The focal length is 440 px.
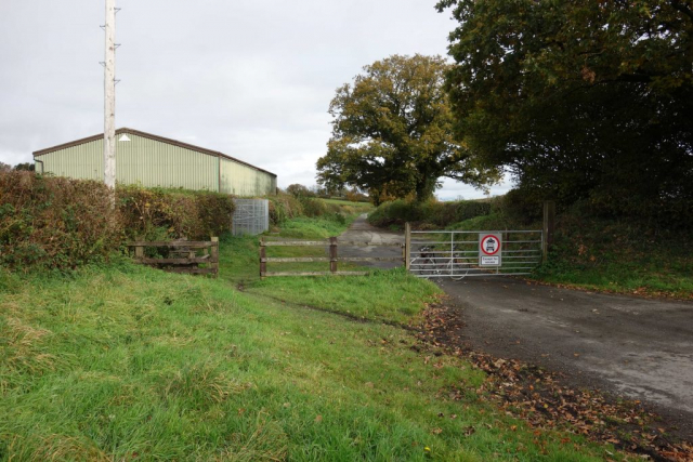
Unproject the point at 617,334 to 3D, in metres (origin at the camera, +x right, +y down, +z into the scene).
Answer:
(4.70, 1.80, 7.70)

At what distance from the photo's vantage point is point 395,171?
38.8 meters

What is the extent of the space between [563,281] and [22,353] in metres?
13.5

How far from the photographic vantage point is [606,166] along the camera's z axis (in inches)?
617

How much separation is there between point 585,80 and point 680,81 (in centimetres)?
210

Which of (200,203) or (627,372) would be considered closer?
(627,372)

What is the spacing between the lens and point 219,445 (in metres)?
3.09

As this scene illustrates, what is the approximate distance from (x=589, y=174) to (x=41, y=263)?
56.9 ft

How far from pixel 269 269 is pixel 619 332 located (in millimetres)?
10212

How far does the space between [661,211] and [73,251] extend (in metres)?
16.0

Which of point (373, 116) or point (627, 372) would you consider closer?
point (627, 372)

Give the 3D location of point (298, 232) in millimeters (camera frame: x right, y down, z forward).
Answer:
(-3197, 72, 29484)

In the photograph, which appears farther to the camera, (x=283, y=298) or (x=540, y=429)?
(x=283, y=298)

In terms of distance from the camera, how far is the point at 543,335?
7742 millimetres

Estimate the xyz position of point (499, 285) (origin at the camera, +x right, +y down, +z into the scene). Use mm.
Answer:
(4624, 1634, 13414)

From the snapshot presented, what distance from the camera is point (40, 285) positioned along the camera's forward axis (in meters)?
6.29

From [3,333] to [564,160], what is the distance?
59.8ft

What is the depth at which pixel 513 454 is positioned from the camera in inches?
143

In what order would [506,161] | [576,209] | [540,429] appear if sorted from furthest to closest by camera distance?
[506,161] → [576,209] → [540,429]

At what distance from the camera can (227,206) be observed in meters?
21.8

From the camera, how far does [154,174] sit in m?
30.6

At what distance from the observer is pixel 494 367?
20.0 ft

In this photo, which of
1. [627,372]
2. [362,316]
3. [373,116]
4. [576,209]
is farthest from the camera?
[373,116]
